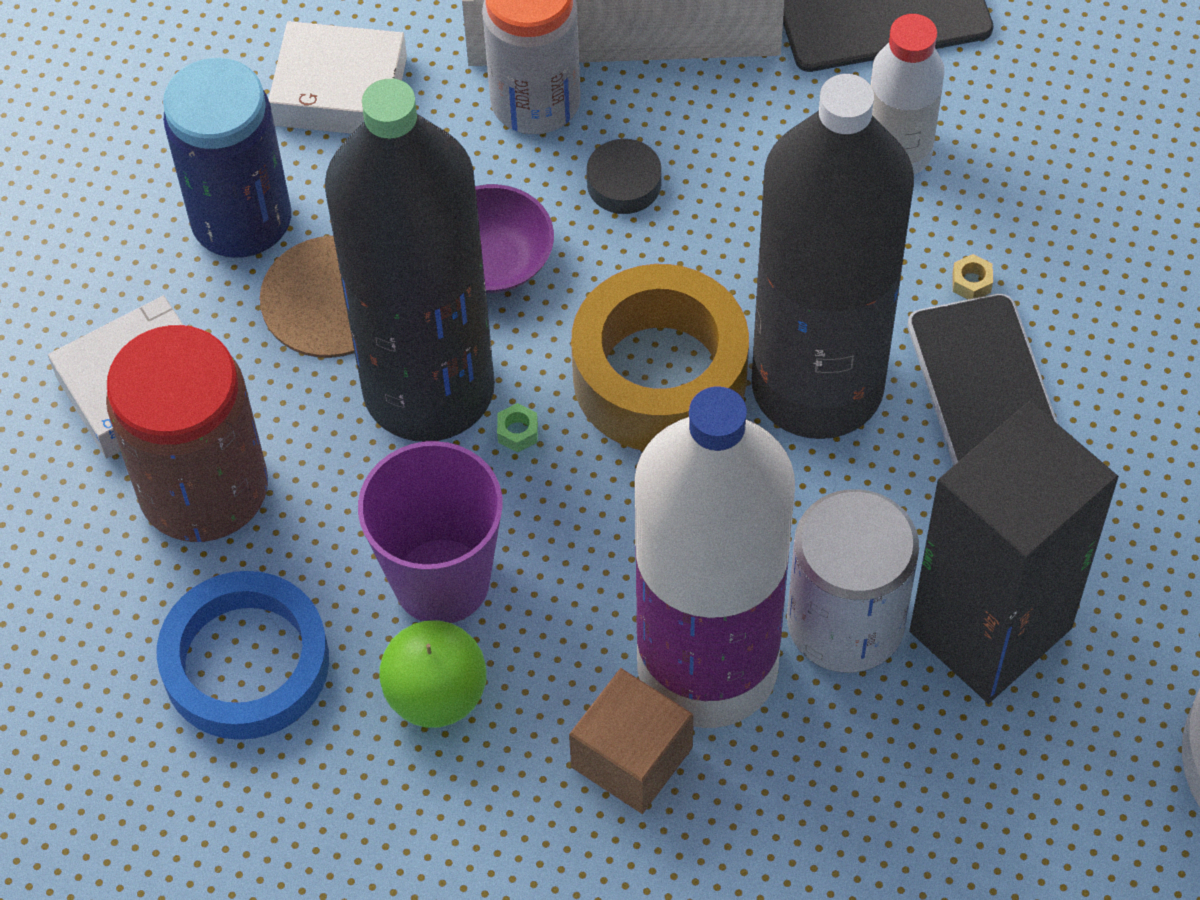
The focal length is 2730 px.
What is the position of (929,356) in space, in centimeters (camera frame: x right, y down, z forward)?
(21.7, -6.2, 179.5)

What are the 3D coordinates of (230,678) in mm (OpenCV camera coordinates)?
(-230, 142, 1698)

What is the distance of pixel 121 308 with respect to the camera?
1834 millimetres

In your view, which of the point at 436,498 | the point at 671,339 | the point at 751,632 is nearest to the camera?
the point at 751,632

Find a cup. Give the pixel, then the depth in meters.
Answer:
(433,526), 1.726 meters

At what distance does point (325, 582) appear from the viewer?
68.09 inches

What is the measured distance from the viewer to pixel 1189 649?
1696 millimetres

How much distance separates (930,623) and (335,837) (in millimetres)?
385

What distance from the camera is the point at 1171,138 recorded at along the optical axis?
1888 mm

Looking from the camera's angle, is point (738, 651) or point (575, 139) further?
point (575, 139)

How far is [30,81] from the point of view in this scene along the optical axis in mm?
1929

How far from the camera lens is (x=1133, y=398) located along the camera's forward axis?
1.79 metres

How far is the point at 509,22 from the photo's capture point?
1.79m

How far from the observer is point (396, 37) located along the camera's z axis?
1.91m

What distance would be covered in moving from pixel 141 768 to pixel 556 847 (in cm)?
26.0

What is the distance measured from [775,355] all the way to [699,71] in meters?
0.30

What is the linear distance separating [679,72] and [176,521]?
0.49 meters

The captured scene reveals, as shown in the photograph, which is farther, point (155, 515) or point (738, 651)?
point (155, 515)

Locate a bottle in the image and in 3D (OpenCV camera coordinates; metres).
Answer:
(830, 265), at (0.135, -0.108, 1.597)
